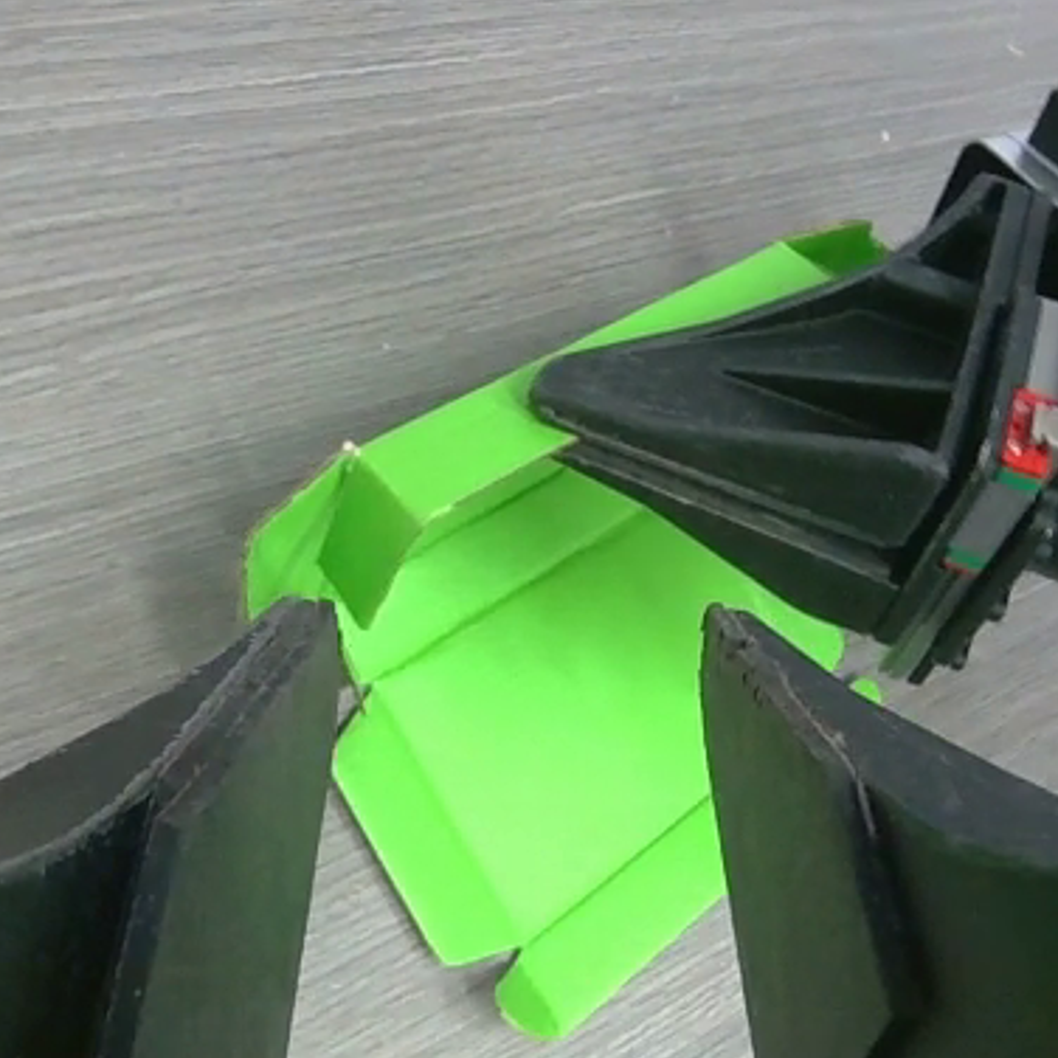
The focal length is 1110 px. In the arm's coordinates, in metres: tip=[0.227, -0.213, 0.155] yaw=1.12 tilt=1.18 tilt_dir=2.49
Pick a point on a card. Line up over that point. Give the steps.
Card: pixel (541, 758)
Going straight down, the gripper lands at: (271, 700)
Error right in the picture ≈ 0.073 m
Error up in the picture ≈ -0.013 m
Picture right, in the arm's axes = (cos(yaw), sin(yaw)) = (cos(1.12), sin(1.12)) = (0.436, 0.900)
Picture up, in the arm's axes = (-sin(yaw), cos(yaw)) = (-0.900, 0.436)
Move = error right · picture right + error up · picture up = 0.073 · (0.436, 0.900) + (-0.013) · (-0.900, 0.436) = (0.044, 0.060) m
Target = tip + move = (0.227, -0.213) + (0.044, 0.060) = (0.271, -0.153) m
Length of the move = √(0.044² + 0.060²) = 0.074 m
Lined up already (within 0.02 m)? 0.074 ≥ 0.02, so no
